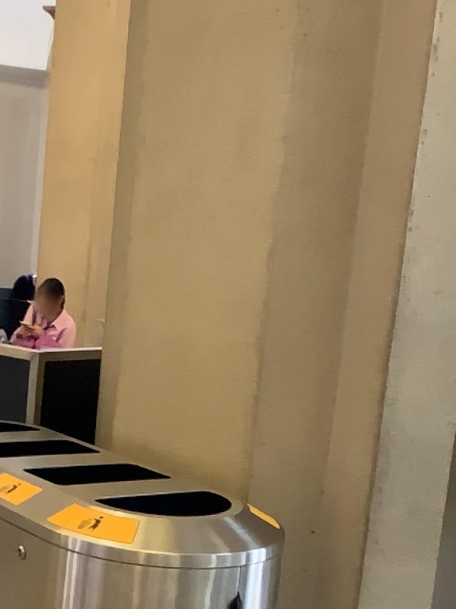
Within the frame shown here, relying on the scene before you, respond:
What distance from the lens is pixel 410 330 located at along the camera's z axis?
244cm

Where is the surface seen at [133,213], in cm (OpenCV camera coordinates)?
(-24, -23, 287)

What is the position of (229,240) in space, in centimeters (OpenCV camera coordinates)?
(0, -15, 262)

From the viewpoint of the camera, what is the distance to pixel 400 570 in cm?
247

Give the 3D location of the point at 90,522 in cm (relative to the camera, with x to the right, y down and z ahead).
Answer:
(-26, 41, 209)

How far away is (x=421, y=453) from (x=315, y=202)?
0.59 m

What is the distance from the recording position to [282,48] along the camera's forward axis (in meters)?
2.51

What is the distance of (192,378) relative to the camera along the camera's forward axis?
2.70m

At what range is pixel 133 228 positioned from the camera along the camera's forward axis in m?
2.87

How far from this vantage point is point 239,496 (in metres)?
2.55

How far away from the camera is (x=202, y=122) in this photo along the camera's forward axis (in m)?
2.71

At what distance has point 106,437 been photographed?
3.19 meters

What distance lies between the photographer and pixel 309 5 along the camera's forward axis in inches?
97.8
